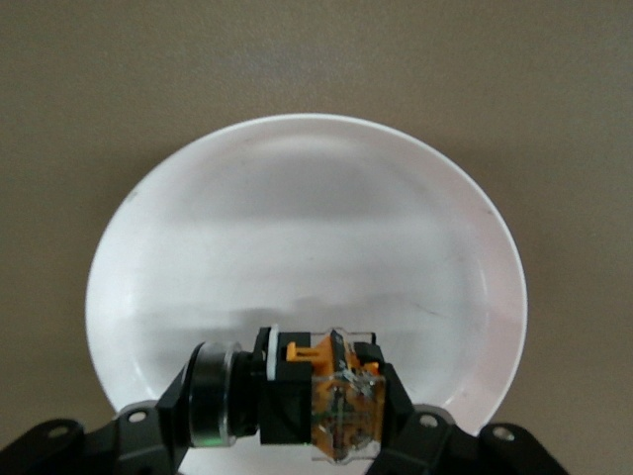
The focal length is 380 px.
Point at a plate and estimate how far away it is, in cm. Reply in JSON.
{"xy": [300, 222], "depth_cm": 16.1}
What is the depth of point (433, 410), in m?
0.119
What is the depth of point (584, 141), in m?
0.158
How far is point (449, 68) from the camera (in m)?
0.149
